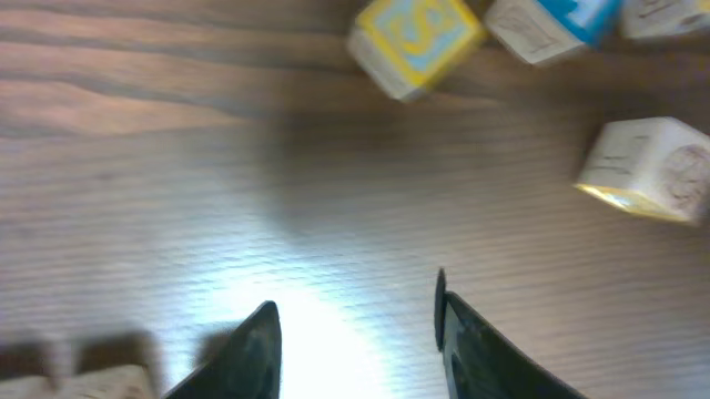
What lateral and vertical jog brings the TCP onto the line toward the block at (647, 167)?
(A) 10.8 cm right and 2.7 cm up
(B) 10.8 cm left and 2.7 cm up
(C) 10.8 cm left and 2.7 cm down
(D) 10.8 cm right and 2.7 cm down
A
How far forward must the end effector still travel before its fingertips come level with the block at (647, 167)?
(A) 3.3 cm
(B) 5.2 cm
B
